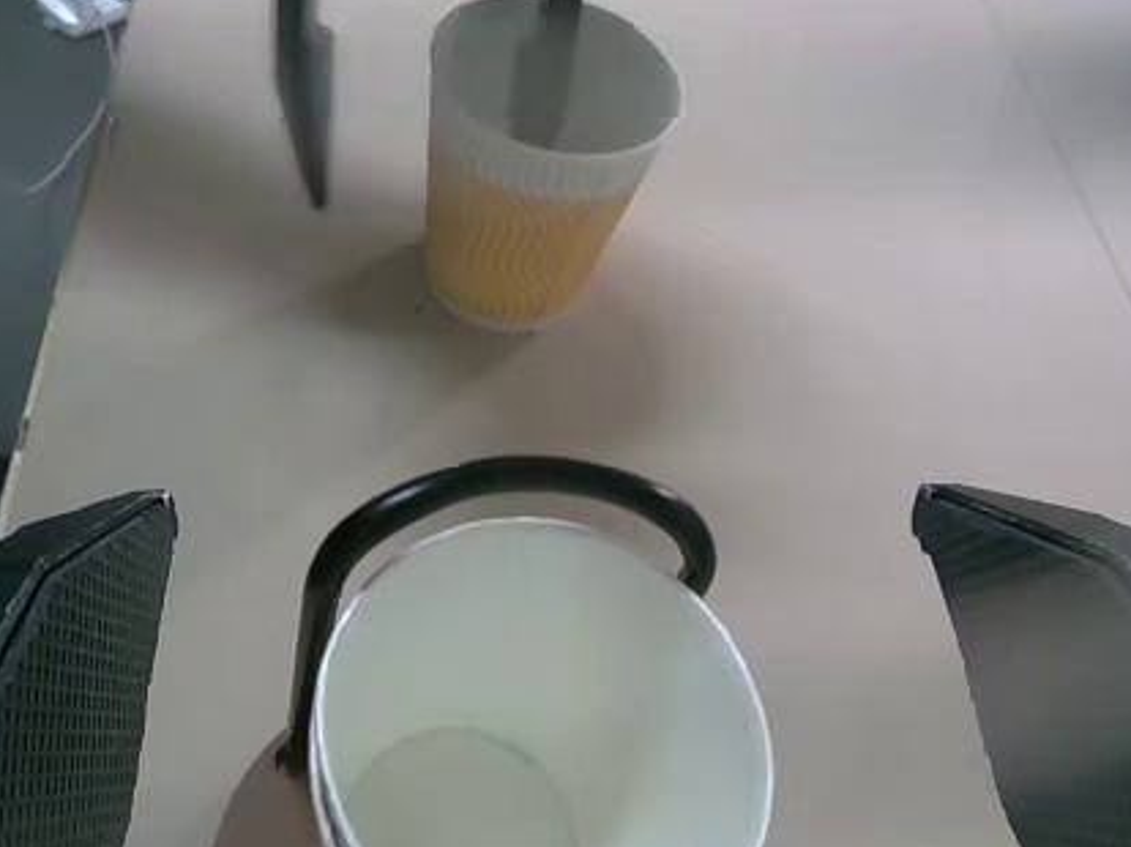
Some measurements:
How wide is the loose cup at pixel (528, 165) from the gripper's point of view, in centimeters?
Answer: To fit around the loose cup at pixel (528, 165), the fingers should spread 6.3 centimeters.
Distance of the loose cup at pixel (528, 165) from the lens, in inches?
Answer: The camera is separated from the loose cup at pixel (528, 165) by 11.2 inches.
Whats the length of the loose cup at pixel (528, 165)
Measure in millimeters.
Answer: Along its longest axis, the loose cup at pixel (528, 165) measures 95 millimeters.
